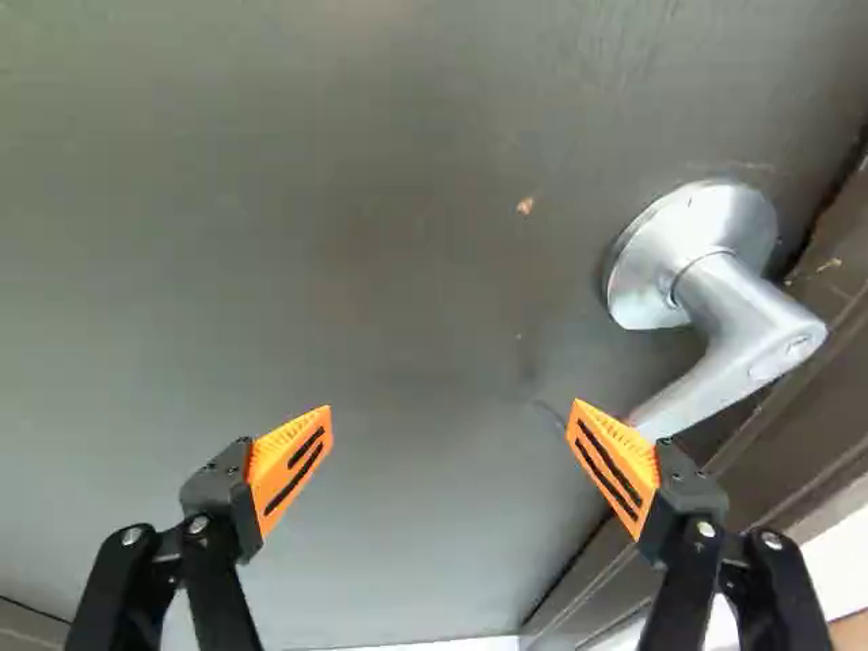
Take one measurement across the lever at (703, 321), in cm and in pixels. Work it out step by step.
Real size ≈ 9.4 cm
Edges: (651, 204), (738, 400)
Size in pixels = √((738 - 651)² + (400 - 204)²) = 214 px
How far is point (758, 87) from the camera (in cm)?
12.4
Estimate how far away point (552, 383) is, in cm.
22.5
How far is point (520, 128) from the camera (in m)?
0.131
